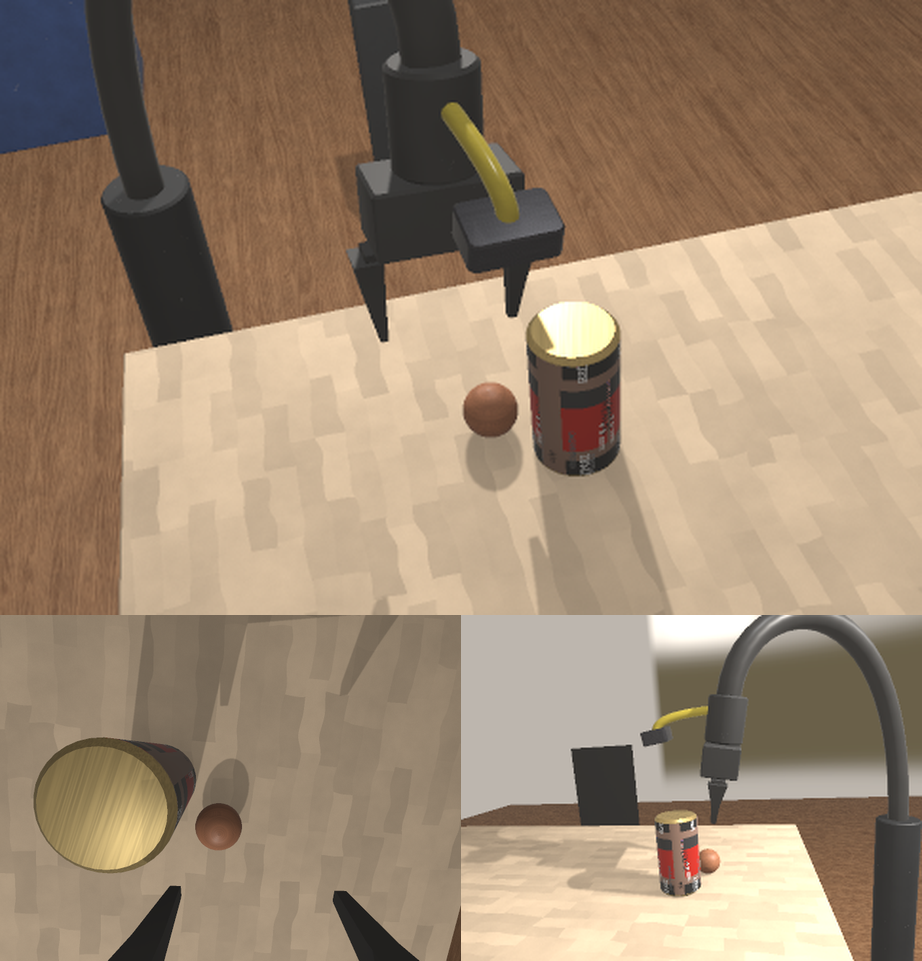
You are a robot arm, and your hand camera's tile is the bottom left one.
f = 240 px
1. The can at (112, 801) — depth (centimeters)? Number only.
10.7
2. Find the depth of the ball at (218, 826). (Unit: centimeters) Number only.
19.6
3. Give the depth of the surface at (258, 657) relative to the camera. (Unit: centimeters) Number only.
21.6
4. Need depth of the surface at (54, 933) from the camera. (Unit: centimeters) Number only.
24.6
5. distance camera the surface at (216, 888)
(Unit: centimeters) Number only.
25.0
